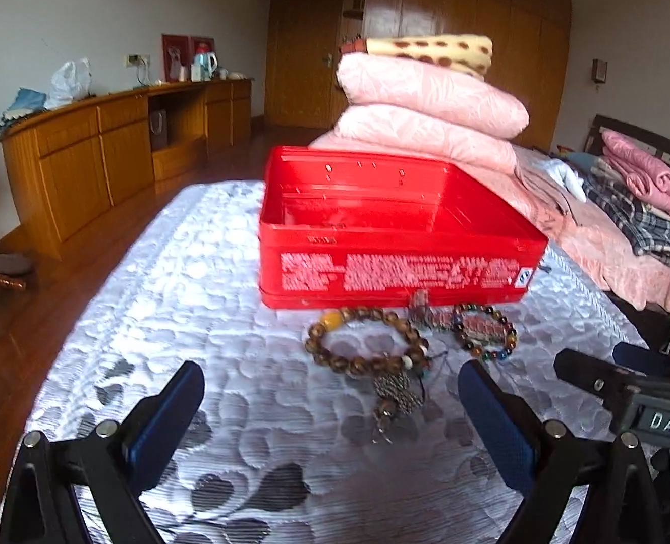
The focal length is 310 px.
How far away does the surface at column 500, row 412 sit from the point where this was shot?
0.073 m
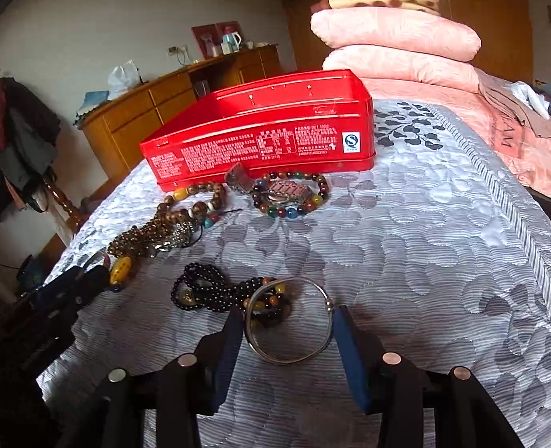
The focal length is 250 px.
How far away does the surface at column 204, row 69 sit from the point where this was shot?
1.839 m
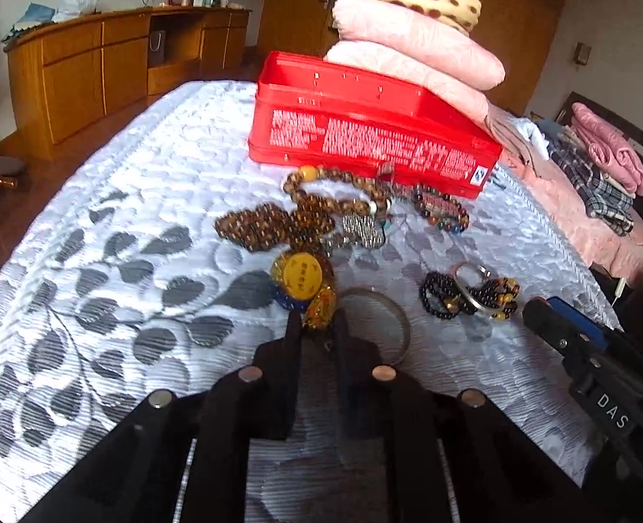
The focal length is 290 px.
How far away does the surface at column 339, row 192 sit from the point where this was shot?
0.227 m
